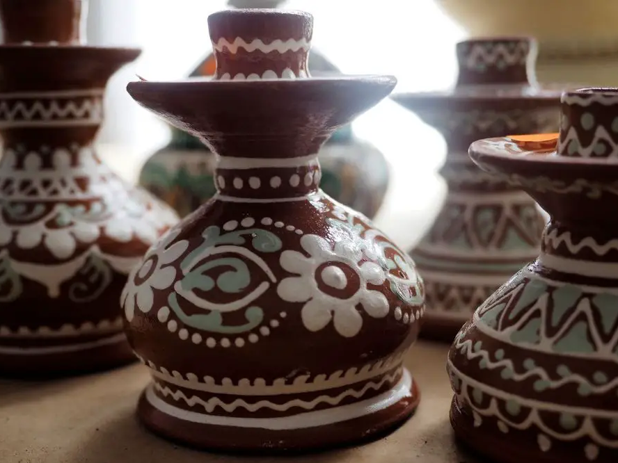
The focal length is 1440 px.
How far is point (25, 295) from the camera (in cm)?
53.2
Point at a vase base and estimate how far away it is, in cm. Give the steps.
Pixel: (284, 426)
Edge pixels: (152, 430), (415, 409)
Apparent span = √((415 − 152)² + (430 − 409)²) = 264 px
Physical span ≈ 8.4 cm
Depth = focal length × physical span ÷ apparent span = 1440 × 8.4 ÷ 264 = 45.8 cm
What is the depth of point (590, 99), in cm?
42.1
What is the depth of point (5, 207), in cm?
54.3
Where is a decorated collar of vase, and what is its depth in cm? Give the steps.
Pixel: (262, 94)
Edge pixels: (127, 90), (390, 90)
Apparent span = 390 − 127 = 263 px
Physical span ≈ 8.3 cm
Depth = focal length × physical span ÷ apparent span = 1440 × 8.3 ÷ 263 = 45.4 cm
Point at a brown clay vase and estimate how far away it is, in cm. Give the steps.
Pixel: (271, 263)
Edge pixels: (257, 10), (282, 448)
Apparent span = √((282 − 257)² + (448 − 10)²) = 439 px
Physical span ≈ 13.9 cm
Depth = focal length × physical span ÷ apparent span = 1440 × 13.9 ÷ 439 = 45.6 cm
